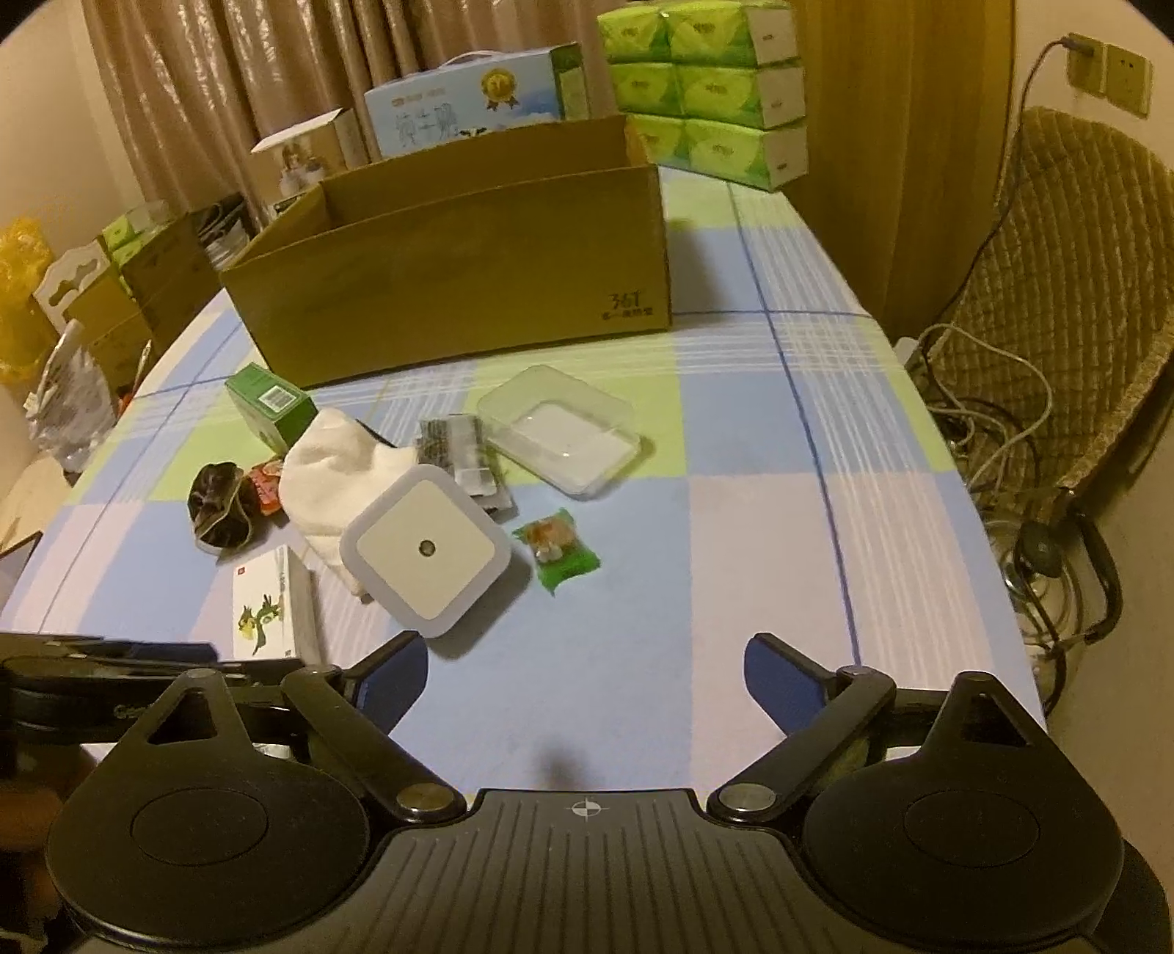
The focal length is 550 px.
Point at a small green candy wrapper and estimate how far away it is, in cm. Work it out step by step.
Position in the image: (558, 551)
Edges: (539, 518), (573, 577)
Size in the image = sqrt((573 - 539)**2 + (577 - 518)**2) = 68 px
True size ~ 3.3 cm
Distance from the camera = focal length * true size / size in the image = 550 * 3.3 / 68 = 26.7 cm
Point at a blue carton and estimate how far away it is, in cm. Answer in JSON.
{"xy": [478, 100], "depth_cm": 53.8}
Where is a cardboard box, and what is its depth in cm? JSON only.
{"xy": [470, 257], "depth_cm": 34.0}
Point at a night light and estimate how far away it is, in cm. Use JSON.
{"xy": [426, 547], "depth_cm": 24.1}
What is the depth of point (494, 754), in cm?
21.5
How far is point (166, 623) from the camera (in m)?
0.28
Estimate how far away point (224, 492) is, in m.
0.29
